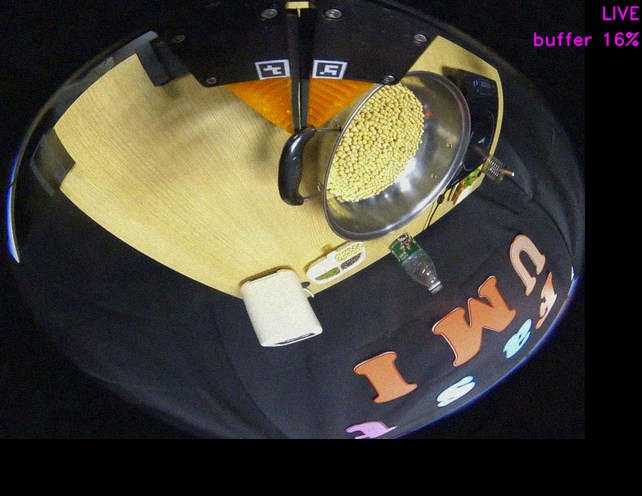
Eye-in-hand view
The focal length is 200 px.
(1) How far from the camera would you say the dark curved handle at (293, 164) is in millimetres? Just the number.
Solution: 126
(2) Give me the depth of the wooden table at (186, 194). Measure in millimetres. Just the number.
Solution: 194
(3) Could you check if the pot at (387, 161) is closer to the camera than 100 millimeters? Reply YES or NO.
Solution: NO
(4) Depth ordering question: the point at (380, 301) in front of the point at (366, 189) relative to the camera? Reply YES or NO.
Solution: NO
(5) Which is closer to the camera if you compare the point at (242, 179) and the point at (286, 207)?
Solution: point at (242, 179)
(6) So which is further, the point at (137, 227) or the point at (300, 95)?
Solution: point at (137, 227)
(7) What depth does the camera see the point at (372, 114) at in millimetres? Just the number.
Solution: 186
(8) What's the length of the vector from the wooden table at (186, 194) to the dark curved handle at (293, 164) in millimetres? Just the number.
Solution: 137
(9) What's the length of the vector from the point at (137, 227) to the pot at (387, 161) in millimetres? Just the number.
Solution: 362
